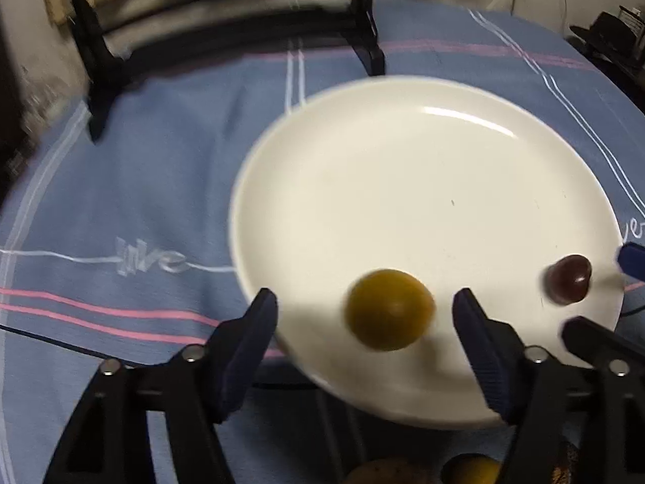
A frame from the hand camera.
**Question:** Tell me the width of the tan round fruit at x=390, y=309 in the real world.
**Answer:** 3.7 centimeters

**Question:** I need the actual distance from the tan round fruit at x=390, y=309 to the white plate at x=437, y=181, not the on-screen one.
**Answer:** 11.9 centimeters

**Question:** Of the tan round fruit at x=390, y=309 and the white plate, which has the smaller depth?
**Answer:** the tan round fruit

